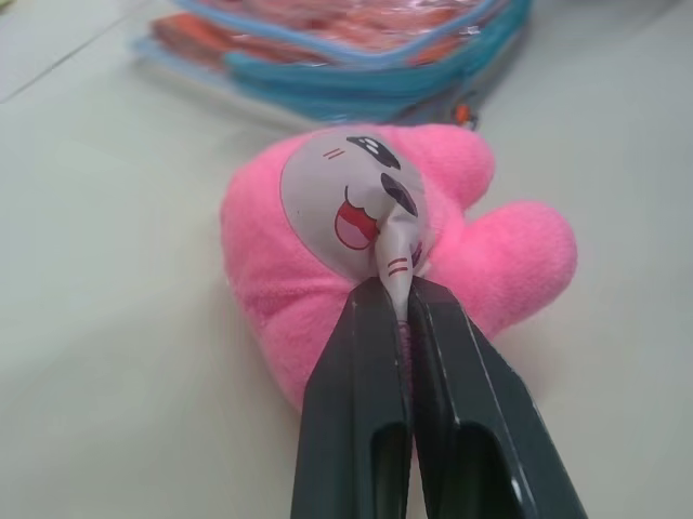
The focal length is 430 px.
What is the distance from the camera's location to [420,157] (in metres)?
0.122

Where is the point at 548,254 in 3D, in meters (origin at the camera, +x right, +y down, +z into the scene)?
(0.049, -0.002, 0.103)

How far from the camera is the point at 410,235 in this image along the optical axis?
0.315 ft

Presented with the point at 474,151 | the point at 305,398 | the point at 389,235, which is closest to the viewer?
the point at 305,398

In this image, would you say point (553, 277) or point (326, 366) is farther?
point (553, 277)

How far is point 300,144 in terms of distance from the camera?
0.111 meters

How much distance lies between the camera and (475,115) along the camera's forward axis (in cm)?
20.3

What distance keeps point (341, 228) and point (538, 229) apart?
4.9cm

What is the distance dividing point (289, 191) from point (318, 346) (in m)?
0.037

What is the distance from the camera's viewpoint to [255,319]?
109 mm

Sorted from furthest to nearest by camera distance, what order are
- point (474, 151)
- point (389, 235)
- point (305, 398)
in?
point (474, 151), point (389, 235), point (305, 398)

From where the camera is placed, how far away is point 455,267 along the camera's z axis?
0.101 m

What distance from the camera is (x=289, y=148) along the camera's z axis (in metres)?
0.112

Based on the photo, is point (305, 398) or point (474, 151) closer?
point (305, 398)

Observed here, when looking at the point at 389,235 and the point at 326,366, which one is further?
the point at 389,235

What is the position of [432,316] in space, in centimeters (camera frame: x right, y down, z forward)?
(1.5, 0.9, 7.3)

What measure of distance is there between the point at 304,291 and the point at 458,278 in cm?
3.6

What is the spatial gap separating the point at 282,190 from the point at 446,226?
0.139 feet

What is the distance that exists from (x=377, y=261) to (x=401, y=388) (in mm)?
39

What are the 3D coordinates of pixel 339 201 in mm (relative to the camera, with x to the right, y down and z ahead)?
(-1, -13, 96)

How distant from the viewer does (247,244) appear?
10.6 centimetres

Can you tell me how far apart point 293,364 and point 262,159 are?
0.054 metres

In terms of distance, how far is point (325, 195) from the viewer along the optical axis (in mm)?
97
